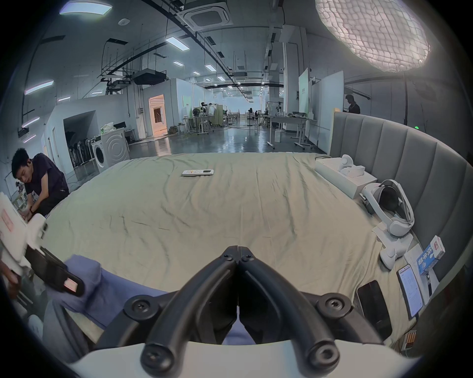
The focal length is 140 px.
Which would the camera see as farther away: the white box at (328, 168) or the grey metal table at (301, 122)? grey metal table
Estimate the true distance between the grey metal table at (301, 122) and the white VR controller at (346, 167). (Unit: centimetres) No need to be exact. 294
